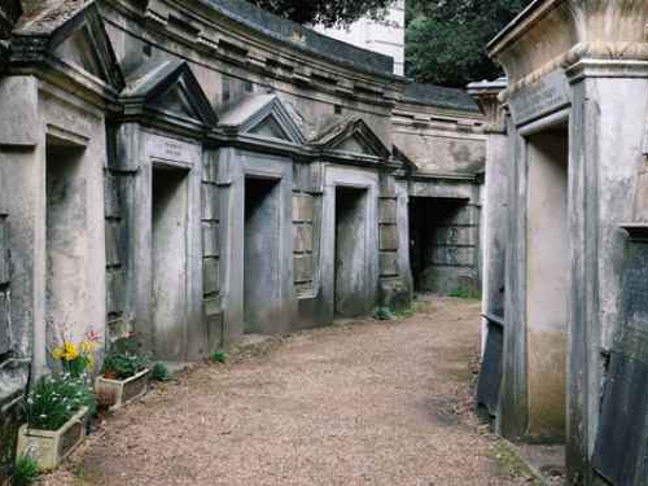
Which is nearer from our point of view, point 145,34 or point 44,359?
point 44,359

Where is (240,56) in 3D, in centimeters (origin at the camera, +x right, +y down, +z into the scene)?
(-107, -239, 1071)

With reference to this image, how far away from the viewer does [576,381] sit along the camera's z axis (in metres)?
4.85

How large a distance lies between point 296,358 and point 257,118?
10.1 feet

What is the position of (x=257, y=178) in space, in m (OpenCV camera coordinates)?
(-0.89, -0.86, 11.15)

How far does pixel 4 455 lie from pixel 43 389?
1.01 m

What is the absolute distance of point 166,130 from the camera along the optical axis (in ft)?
28.1

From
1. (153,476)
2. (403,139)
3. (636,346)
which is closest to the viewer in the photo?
(636,346)

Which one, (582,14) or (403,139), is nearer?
(582,14)

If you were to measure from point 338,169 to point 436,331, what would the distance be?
9.56ft

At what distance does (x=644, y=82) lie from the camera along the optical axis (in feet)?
15.1

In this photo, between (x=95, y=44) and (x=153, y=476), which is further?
(x=95, y=44)

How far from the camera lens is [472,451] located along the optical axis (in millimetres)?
6040

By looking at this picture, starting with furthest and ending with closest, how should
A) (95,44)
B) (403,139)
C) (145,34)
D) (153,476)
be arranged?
(403,139) → (145,34) → (95,44) → (153,476)

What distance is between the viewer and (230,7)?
10339mm

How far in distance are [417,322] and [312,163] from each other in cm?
335

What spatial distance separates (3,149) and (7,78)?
486 millimetres

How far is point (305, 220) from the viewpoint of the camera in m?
12.4

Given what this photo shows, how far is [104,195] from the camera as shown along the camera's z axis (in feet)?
24.6

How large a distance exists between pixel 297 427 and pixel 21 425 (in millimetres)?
2307

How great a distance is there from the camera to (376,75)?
1415 cm

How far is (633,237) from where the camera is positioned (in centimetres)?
438

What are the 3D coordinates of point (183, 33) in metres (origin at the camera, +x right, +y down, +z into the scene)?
(-1.55, -2.32, 9.23)
